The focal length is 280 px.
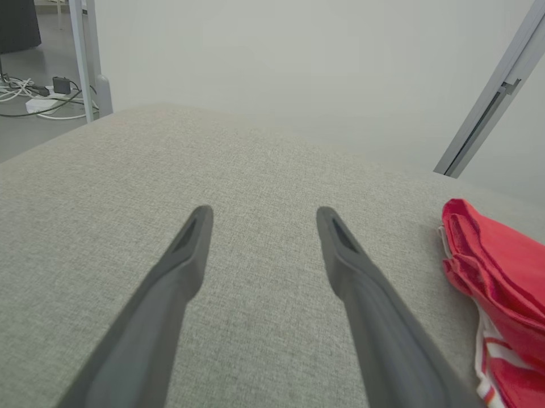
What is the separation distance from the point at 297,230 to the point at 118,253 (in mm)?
136

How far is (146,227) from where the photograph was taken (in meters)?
0.215

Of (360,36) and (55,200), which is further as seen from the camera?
(360,36)

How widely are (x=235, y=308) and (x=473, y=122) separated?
714 millimetres

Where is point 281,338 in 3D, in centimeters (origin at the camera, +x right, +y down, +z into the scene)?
(0.5, 8.0, 16.7)

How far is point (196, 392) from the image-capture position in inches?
5.51

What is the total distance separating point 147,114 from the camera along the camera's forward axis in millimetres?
406

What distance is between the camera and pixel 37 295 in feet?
0.527

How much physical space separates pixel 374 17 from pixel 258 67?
28.4 centimetres

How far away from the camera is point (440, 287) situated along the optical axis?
21.8cm

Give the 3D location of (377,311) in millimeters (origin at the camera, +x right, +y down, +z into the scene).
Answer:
(25, 25, 66)

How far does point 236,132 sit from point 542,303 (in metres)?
0.352

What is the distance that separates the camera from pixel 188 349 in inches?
6.06

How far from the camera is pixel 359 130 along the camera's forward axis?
706 mm

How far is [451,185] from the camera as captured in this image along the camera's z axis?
1.241ft

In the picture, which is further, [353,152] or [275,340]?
[353,152]

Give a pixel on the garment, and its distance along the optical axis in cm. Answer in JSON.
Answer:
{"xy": [535, 317], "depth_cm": 15.2}

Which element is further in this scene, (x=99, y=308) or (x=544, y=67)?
(x=544, y=67)
